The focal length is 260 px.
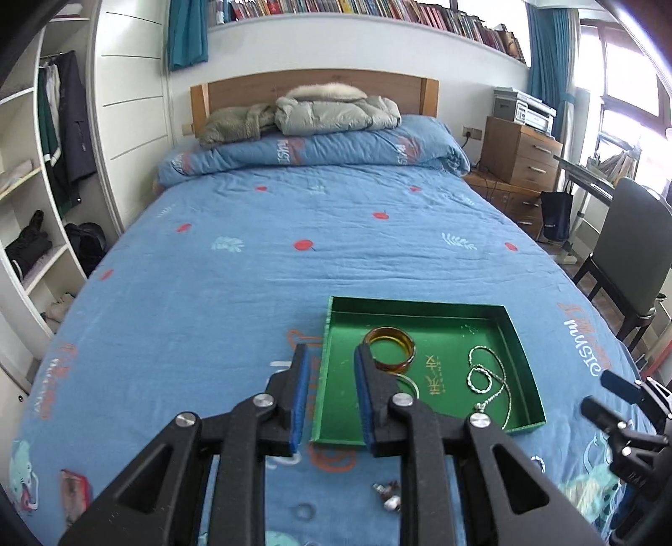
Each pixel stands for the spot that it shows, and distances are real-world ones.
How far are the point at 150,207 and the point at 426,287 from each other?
1.035 metres

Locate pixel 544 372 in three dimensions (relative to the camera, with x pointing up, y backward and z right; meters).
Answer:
(-0.146, -0.296, 0.345)

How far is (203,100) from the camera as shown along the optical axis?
1.160 m

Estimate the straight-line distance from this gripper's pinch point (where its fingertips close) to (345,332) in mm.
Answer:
249

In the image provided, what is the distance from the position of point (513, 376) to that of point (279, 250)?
19.83 inches

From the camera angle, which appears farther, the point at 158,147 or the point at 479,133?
the point at 479,133

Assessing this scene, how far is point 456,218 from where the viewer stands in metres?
0.708

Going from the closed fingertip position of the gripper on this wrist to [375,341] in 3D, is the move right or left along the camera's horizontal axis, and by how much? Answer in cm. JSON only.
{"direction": "right", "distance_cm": 6.2}

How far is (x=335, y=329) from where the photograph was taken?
380mm

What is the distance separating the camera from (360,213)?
693 mm

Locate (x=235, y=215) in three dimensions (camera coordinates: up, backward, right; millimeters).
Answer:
(195, -687, -279)

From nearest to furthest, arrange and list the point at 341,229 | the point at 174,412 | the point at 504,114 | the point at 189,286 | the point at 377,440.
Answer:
the point at 377,440 → the point at 174,412 → the point at 189,286 → the point at 341,229 → the point at 504,114

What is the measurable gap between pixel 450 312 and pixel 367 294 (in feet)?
0.473

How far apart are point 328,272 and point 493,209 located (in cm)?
75.6

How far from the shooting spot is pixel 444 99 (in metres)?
1.292

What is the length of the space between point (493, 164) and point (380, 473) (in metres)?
1.940

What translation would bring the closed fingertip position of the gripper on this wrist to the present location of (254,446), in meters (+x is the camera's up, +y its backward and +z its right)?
(-0.011, 0.072, -0.022)

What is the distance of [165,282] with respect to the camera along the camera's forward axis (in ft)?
1.520

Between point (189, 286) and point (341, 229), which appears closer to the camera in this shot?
point (189, 286)

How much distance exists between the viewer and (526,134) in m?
1.069

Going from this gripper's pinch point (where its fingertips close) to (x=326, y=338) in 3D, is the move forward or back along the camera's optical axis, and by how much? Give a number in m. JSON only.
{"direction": "forward", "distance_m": 0.198}

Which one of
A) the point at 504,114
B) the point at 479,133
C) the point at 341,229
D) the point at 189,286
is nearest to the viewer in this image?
the point at 189,286

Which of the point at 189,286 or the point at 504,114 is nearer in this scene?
the point at 189,286

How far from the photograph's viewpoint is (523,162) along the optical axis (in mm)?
1198

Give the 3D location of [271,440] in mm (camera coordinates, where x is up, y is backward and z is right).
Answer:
(-49, -68, -19)

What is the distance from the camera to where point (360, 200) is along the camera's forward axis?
76.7 centimetres

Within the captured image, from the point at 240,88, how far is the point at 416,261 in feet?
4.908
